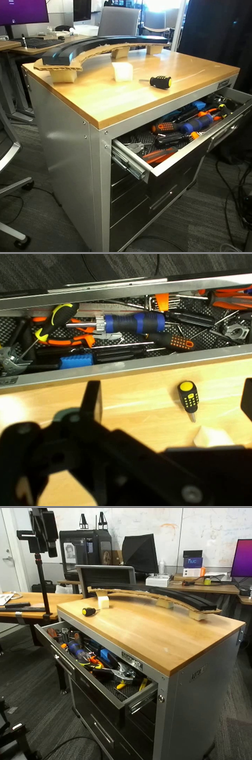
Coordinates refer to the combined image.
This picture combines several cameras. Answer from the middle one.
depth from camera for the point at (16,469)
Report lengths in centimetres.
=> 8.4 centimetres
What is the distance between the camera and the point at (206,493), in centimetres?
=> 7.2 centimetres
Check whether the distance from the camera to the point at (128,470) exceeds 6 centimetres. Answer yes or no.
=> yes
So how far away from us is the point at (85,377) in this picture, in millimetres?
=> 541 millimetres
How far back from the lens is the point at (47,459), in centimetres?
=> 11.3 centimetres
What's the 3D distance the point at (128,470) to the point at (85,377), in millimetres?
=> 471 millimetres
